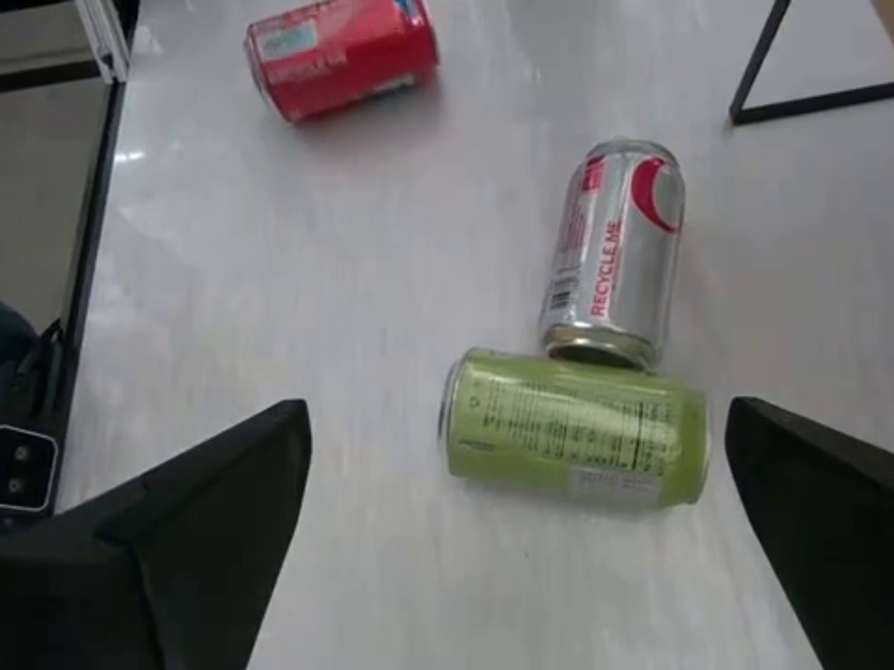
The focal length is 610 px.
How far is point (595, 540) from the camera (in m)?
0.313
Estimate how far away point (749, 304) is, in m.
0.349
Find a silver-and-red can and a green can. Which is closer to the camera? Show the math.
Silver-and-red can: pixel (617, 255), depth ≈ 29.8 cm
Green can: pixel (574, 428), depth ≈ 27.1 cm
Depths: 27.1 < 29.8
Answer: green can
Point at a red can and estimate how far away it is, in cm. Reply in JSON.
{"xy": [341, 54], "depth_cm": 38.4}
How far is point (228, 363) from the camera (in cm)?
37.8
